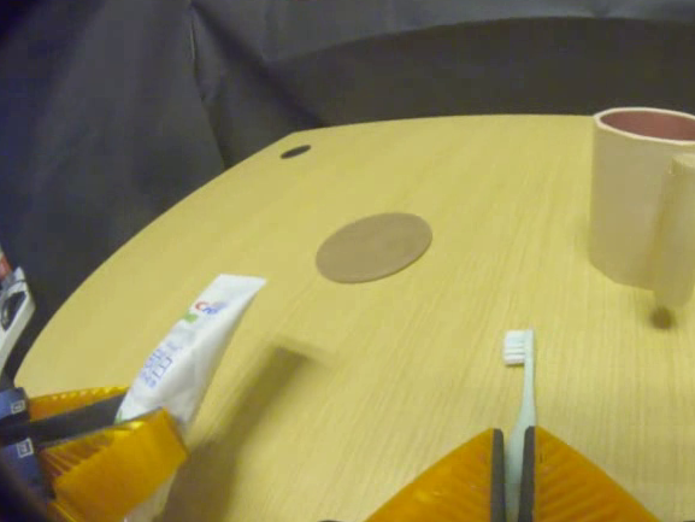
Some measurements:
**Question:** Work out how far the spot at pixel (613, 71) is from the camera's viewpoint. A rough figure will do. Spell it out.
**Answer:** thirty-eight centimetres

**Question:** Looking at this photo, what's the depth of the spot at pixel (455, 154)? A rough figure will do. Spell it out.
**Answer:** forty-two centimetres

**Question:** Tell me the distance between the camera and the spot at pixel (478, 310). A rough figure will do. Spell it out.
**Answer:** twenty centimetres

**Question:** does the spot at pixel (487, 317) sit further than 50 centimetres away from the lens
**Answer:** no

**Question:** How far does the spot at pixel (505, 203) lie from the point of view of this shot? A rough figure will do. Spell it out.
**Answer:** twenty-nine centimetres

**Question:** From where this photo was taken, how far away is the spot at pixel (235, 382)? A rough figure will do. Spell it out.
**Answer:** twenty-two centimetres

